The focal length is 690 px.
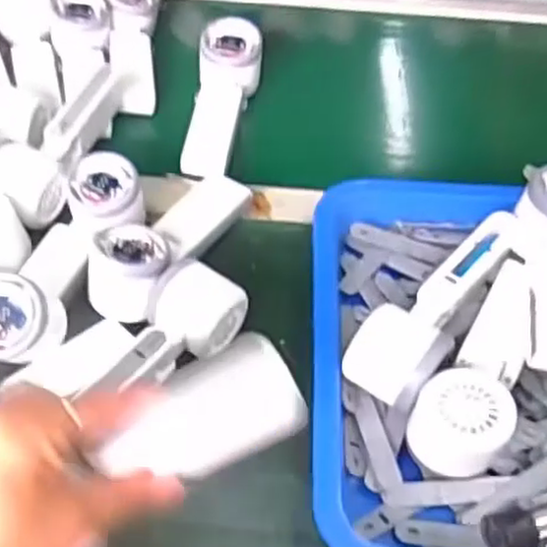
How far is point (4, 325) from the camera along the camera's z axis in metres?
0.439

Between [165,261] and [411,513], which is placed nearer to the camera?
[411,513]

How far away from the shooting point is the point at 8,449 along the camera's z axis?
25.5cm

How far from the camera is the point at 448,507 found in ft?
1.449

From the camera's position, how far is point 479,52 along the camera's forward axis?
167.9cm

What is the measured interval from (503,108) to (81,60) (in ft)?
4.014

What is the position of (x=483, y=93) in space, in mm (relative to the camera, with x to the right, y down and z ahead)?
(468, -393, 1718)

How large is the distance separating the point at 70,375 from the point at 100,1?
1.432 feet

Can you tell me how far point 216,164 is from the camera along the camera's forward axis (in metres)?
0.635

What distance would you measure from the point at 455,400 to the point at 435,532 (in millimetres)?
84

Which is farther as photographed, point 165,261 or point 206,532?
point 165,261

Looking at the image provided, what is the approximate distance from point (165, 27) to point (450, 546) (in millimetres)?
789

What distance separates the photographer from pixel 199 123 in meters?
0.661

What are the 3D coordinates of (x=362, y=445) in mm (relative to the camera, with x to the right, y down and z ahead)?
(59, 117, 459)

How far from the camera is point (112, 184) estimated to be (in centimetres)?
54.9

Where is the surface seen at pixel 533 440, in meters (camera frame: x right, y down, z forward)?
(0.170, 0.113, 0.466)

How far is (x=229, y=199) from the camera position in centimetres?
58.7

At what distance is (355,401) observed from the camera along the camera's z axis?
0.478 m

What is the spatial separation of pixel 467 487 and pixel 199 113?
0.410m

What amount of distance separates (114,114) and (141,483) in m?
0.440
